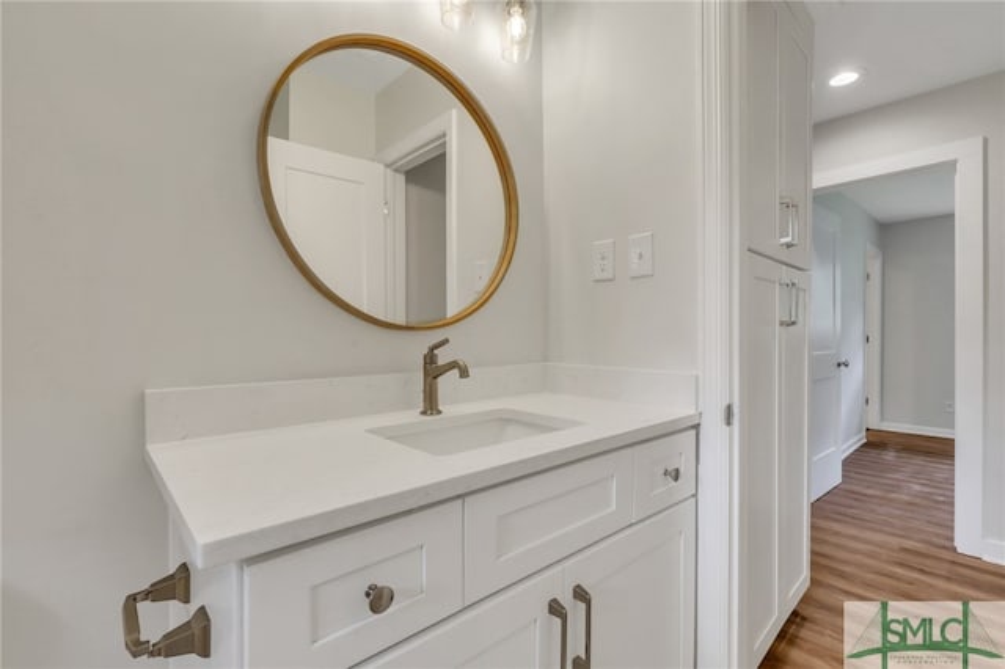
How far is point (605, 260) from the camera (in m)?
1.46
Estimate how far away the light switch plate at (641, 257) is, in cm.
135.6
